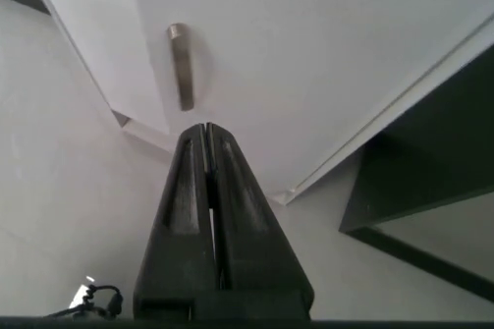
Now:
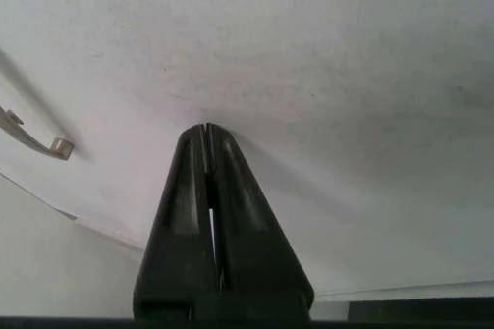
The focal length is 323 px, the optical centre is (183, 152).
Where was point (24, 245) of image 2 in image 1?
[81, 142]
